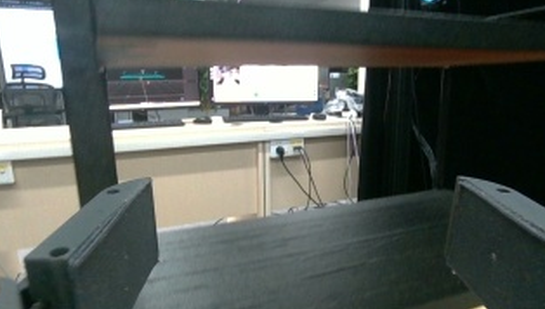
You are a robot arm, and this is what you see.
straight-line distance the point at (49, 113) to the point at (328, 219) (meters):
3.74
camera-nearest of the point at (144, 136) and the point at (328, 219):
point at (328, 219)
direct distance the point at (21, 172)–the point at (47, 184) (meters):
0.08
true distance the point at (144, 136) to the point at (252, 92) (meters):
0.61
the point at (21, 172) depth from viewpoint (meters):
1.13
depth excess of the point at (49, 113) over the point at (160, 188) (meters):
2.13
distance camera to the point at (252, 92) (meters):
1.74
